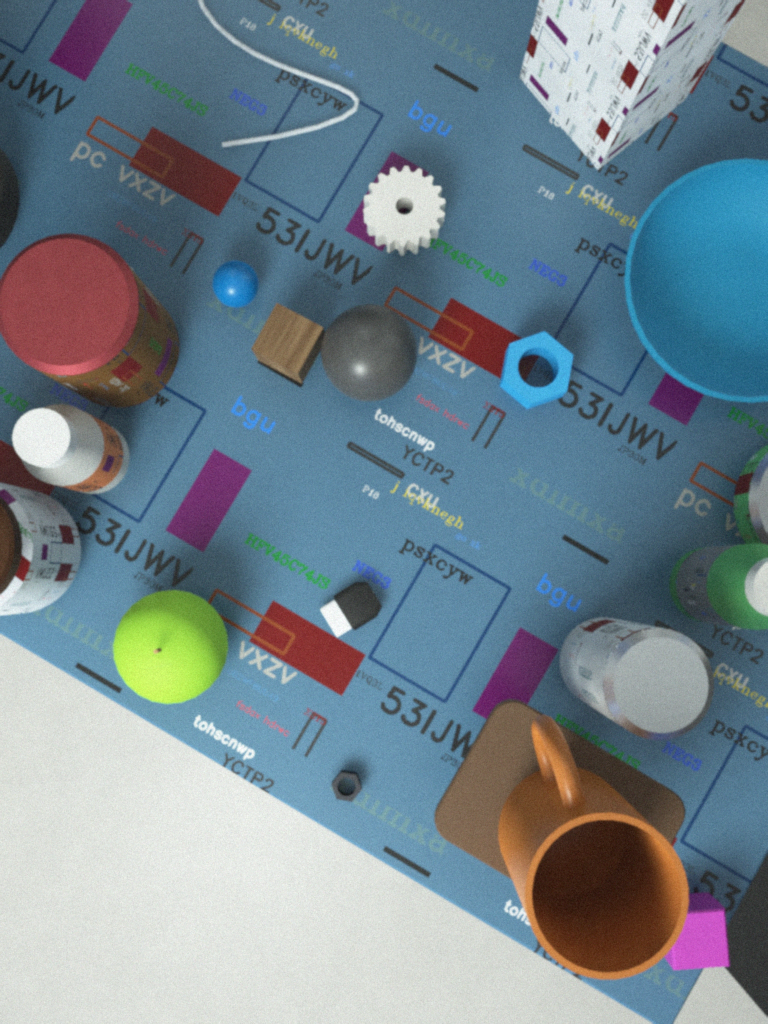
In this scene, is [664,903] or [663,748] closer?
[664,903]

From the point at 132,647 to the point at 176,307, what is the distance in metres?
0.213

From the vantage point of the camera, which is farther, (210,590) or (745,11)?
(745,11)

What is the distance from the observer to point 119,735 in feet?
4.810

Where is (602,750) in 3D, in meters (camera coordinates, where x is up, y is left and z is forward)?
(-0.127, -0.116, 0.546)

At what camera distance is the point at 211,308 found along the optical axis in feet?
2.080

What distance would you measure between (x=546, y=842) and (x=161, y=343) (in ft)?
1.114

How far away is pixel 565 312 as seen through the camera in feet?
2.075

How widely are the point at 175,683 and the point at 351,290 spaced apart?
0.260 metres

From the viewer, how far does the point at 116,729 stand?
146.7 centimetres

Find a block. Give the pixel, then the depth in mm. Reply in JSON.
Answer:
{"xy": [289, 343], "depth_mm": 601}

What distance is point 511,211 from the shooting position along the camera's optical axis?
63.7 centimetres

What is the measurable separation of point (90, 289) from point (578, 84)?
0.974 ft

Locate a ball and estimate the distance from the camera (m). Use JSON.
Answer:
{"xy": [235, 284], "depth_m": 0.607}

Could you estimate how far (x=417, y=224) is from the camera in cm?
61.8

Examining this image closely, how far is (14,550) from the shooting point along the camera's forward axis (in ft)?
1.700

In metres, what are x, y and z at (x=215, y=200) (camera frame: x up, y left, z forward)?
(0.194, 0.105, 0.638)

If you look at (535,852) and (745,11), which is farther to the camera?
(745,11)

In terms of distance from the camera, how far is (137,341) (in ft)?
1.769
